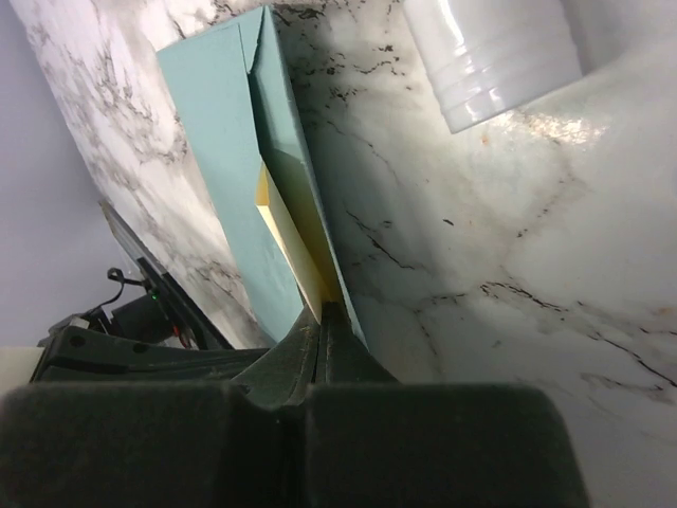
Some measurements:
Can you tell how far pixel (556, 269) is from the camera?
0.081 metres.

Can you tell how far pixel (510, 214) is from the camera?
0.083 metres.

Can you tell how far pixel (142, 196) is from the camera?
0.382 metres.

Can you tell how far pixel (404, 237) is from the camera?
0.112 metres.

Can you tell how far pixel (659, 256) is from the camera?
0.065 metres.

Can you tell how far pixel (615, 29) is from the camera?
0.057 metres.

